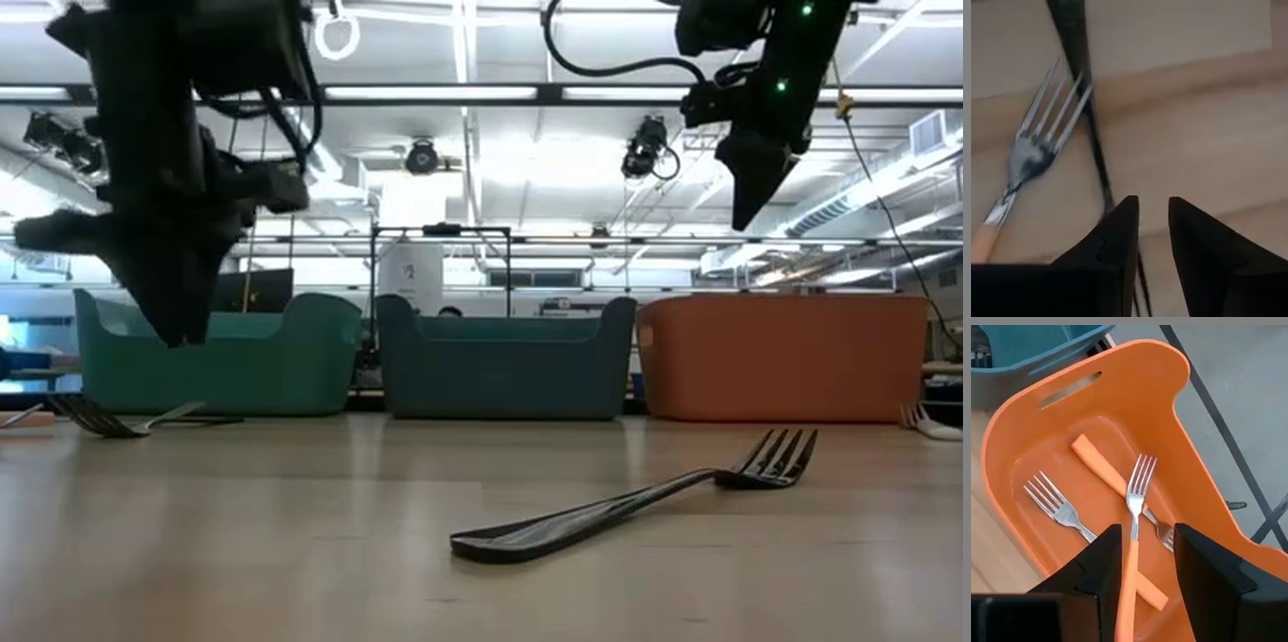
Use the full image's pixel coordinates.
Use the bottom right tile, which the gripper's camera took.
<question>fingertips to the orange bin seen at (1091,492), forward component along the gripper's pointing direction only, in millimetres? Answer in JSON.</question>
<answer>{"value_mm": 185}</answer>
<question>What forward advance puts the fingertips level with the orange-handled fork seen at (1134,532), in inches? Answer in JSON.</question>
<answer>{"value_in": 7.0}</answer>
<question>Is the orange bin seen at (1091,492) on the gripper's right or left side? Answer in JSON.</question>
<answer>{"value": "left"}</answer>
